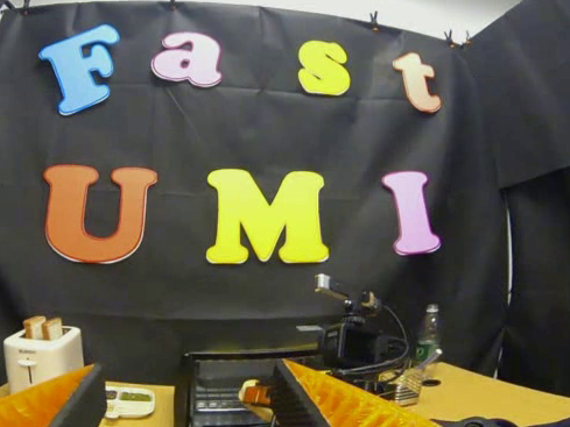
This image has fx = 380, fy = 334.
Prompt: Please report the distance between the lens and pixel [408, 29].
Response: about 55.2 inches

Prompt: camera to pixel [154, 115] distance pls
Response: about 37.7 inches

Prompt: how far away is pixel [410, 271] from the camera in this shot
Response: about 40.9 inches

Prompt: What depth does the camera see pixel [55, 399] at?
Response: about 3.8 inches

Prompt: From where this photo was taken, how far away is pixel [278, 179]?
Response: about 40.3 inches

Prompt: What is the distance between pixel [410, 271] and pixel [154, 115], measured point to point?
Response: about 35.0 inches

